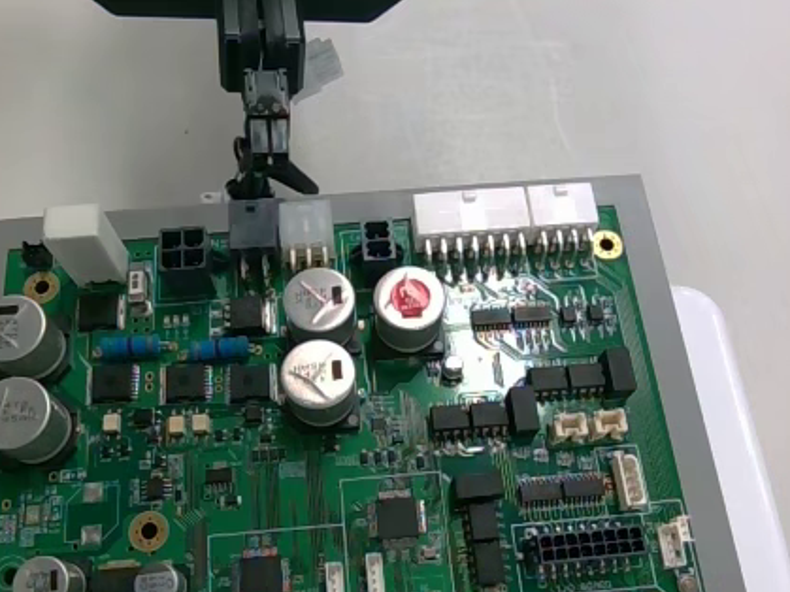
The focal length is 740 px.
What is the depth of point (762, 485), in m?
0.223
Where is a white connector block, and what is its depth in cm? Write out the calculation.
Location: (83, 246)
Edges: (48, 247), (121, 243)
Span in pixels = √((121 - 48)² + (247 - 243)²) = 73 px
Physical span ≈ 1.8 cm
Distance = focal length · physical span / span in pixels = 740 · 1.8 / 73 = 18.2 cm
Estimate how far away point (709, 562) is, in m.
0.174
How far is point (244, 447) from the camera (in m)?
0.184
